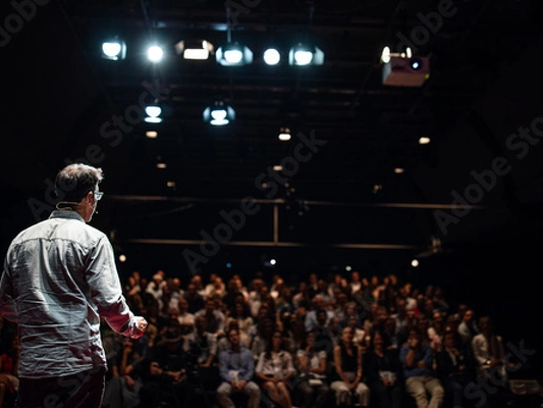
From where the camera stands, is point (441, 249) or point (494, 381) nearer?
point (494, 381)

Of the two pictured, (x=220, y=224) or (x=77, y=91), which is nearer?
(x=77, y=91)

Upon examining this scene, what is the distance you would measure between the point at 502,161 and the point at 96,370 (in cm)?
765

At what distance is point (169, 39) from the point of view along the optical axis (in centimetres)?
681

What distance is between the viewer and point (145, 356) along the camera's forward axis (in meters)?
6.34

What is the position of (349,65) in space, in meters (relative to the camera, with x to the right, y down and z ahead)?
(1.04, -1.82, 7.51)

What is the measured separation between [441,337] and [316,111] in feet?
13.4

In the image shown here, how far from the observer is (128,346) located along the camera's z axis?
20.4 ft

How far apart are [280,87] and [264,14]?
81.5 inches

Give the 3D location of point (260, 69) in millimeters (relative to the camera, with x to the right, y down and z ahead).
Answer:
(-154, -1837, 7793)

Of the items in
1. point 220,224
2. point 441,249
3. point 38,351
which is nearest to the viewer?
point 38,351

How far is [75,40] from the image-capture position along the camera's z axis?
6.55 m

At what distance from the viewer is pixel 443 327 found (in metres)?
7.25

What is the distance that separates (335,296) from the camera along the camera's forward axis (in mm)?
8393

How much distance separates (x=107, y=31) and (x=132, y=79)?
2.04 meters

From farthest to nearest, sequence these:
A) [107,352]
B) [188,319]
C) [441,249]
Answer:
1. [441,249]
2. [188,319]
3. [107,352]

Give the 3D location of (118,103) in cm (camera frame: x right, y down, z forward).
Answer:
(-234, -154, 871)

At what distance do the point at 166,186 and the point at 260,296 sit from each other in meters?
5.72

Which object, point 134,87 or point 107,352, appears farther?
point 134,87

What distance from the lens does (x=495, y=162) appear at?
27.6ft

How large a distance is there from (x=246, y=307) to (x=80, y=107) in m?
3.49

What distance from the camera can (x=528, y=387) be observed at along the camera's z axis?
6496 mm

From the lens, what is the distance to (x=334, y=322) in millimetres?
7158
